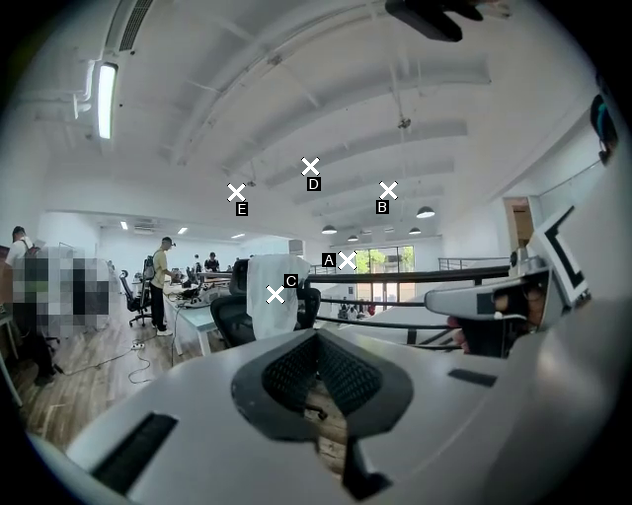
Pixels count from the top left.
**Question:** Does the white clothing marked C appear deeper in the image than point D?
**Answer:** nope

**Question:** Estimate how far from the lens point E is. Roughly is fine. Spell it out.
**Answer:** three hundred seventy-nine centimetres

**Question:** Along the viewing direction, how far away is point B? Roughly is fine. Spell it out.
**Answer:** four hundred fifty-two centimetres

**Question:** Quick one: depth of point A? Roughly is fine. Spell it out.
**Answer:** seven hundred fifty centimetres

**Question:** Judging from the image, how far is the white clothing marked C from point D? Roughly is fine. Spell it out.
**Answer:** three hundred ninety-six centimetres

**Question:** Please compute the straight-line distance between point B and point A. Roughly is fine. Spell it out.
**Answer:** three hundred ninety-seven centimetres

